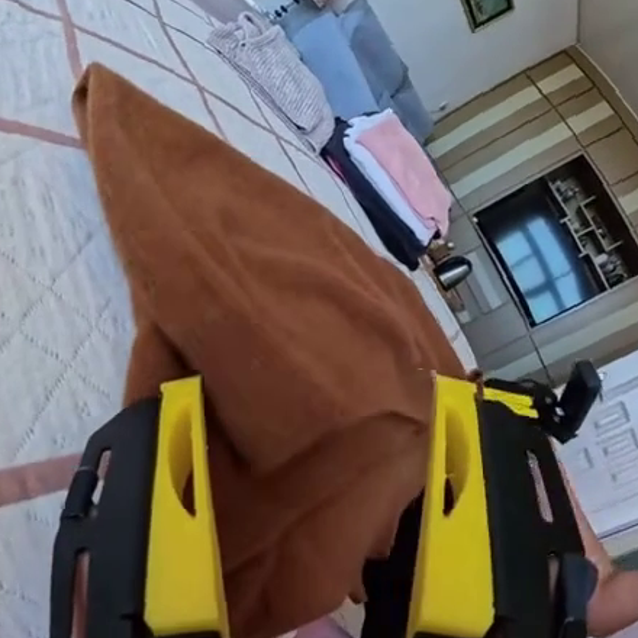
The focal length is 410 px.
camera to the spot at (399, 103) distance pls
Use a full sentence.
Answer:
The camera is separated from the spot at (399, 103) by 10.4 ft.
Estimate depth: the spot at (450, 83). Use a full sentence.
Answer:
The distance from the camera to the spot at (450, 83) is 11.9 ft.
Estimate the distance between the camera and the spot at (121, 38). Use a full sentence.
Answer:
The distance between the lens and the spot at (121, 38) is 1.2 ft.
Pick the farther one: the spot at (390, 99) or the spot at (187, 92). Use a full sentence.
Answer:
As for the spot at (390, 99) and the spot at (187, 92), the farther away is the spot at (390, 99).
Give me the range from the camera to the spot at (538, 363). Use a full sentence.
Answer:
Seen from the camera, the spot at (538, 363) lies at a depth of 12.0 ft.
The spot at (187, 92) and the spot at (450, 83): distance? Reply in plain English.
Answer:
Straight-line distance, the spot at (187, 92) to the spot at (450, 83): 13.4 ft.
I'd like the distance from the camera to the spot at (605, 160). Use a full sentence.
Answer:
The spot at (605, 160) has a depth from the camera of 11.2 ft.
